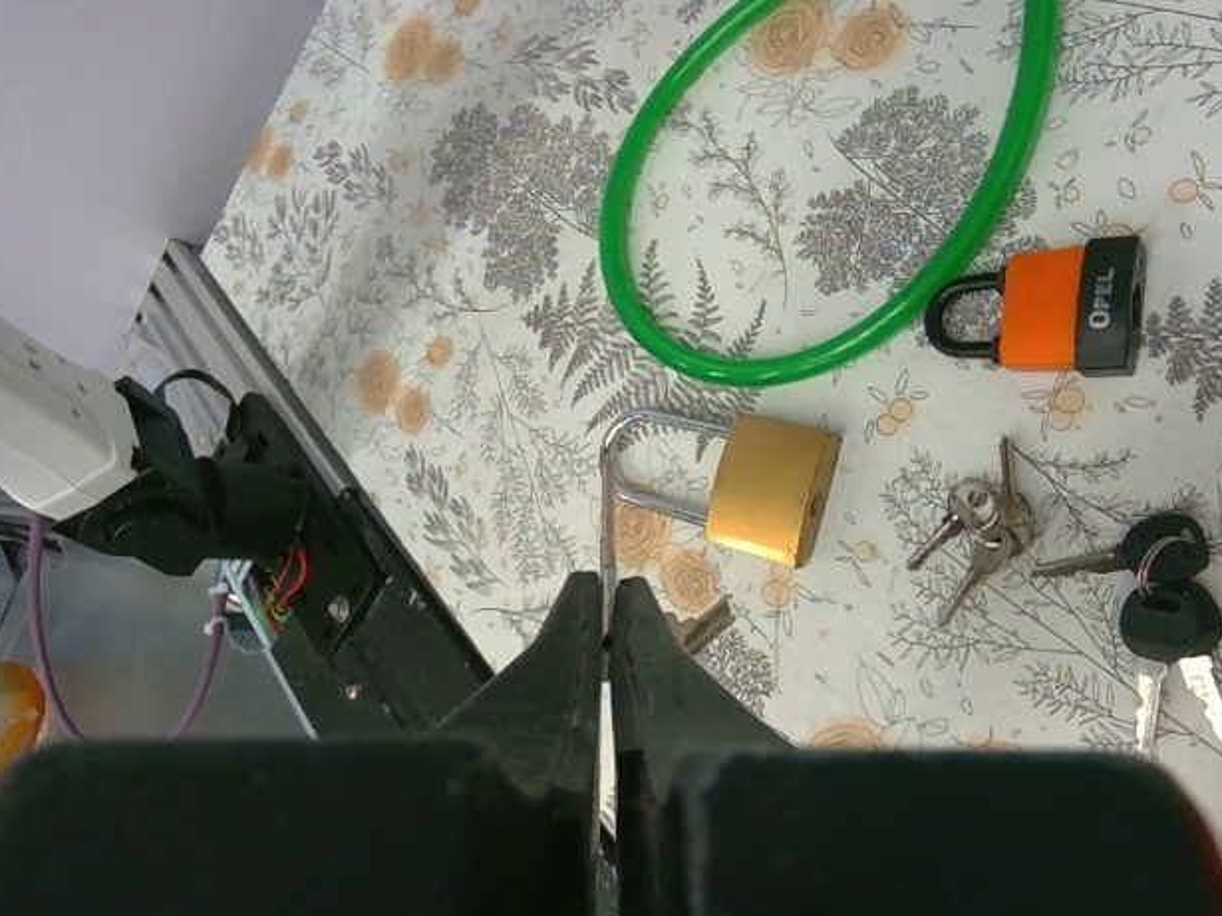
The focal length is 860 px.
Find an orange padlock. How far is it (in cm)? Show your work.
Position in the image: (1068, 289)
Endpoints: (928, 305), (1141, 305)
Span in pixels = 1141 − 928 = 213 px
True span ≈ 7.4 cm
Depth = focal length × true span / span in pixels = 860 × 7.4 / 213 = 29.9 cm
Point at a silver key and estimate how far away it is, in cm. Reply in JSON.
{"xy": [1195, 666], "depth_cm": 27.6}
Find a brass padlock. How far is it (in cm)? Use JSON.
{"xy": [763, 515], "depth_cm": 35.3}
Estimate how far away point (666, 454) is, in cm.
40.5
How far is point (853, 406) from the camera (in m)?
0.355
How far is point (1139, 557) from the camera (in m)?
0.284
